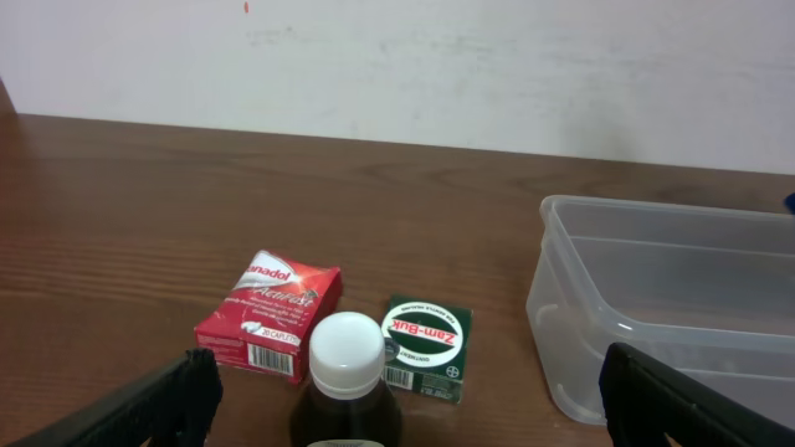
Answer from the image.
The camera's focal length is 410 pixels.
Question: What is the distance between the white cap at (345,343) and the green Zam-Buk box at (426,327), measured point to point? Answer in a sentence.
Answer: It's about 129 mm.

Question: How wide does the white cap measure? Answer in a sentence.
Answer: It measures about 29 mm.

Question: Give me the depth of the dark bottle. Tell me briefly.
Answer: 164 mm from the camera.

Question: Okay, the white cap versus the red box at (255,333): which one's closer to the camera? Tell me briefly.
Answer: The white cap, by the look of it.

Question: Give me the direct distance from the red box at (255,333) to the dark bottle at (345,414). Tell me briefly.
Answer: Estimated: 113 mm.

